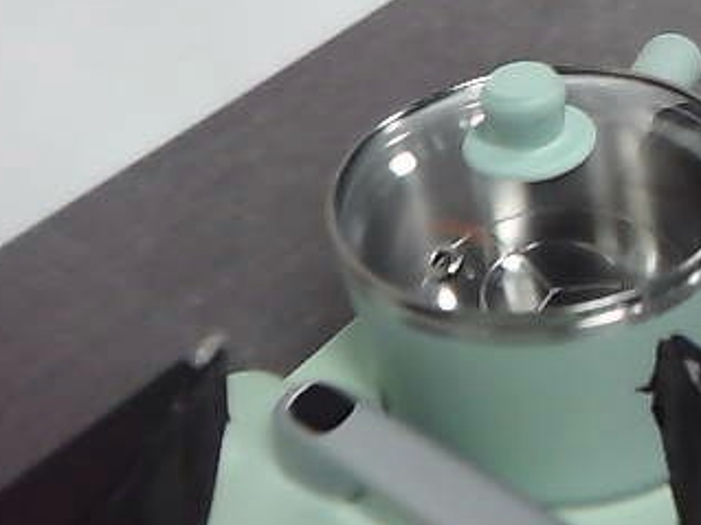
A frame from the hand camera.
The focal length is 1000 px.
Is the breadth of the mint-green knob at pixel [535, 137] smaller than 80 millimeters? True or false? True
From this vantage point, how far off is the pot? 377 millimeters
At what distance from the camera does the mint-green knob at pixel [535, 137] appear? 361 millimeters
